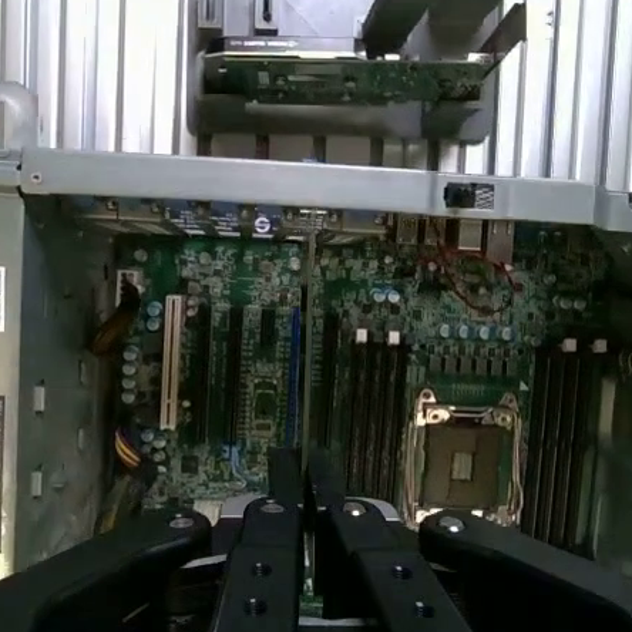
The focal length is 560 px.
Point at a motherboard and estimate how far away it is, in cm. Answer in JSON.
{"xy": [383, 352], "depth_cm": 37.0}
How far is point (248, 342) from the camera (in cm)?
37.2
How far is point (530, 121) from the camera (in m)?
0.387
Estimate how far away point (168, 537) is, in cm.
9.6
